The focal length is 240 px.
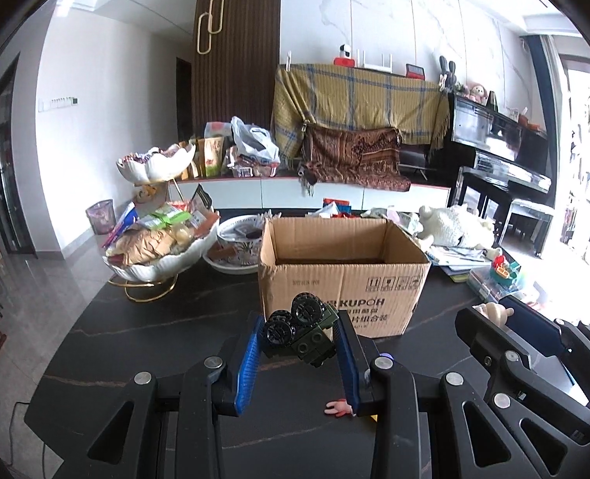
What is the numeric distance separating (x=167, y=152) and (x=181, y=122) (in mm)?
3665

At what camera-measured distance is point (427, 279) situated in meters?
0.51

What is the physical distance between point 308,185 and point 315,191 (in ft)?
0.20

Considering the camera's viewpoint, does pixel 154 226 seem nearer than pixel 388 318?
No

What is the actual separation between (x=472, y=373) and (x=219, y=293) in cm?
50.5

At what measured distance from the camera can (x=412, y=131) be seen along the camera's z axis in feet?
4.83

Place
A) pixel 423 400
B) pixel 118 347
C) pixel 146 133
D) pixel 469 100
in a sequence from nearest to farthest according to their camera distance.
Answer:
pixel 423 400 < pixel 118 347 < pixel 469 100 < pixel 146 133

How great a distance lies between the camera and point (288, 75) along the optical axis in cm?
133.3

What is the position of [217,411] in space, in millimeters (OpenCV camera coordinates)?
(-25, 54, 59)

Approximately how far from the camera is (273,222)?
0.41 meters

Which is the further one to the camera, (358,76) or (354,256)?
(358,76)

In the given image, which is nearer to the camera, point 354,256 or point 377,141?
point 354,256

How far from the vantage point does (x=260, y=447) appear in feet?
0.68

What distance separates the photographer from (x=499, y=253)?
49.4 cm

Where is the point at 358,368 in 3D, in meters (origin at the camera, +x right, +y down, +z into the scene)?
(0.022, 0.045, 0.073)

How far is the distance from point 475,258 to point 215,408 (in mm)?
690

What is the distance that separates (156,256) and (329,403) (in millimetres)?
372

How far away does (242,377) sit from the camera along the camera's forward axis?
0.235 feet

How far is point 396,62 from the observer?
1310 mm

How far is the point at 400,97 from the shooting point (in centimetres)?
136.3

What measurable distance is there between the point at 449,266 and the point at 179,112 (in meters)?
4.13

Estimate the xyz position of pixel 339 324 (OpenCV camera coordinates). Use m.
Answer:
(0.020, 0.039, 0.103)

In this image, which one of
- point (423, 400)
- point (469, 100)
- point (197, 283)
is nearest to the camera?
point (423, 400)
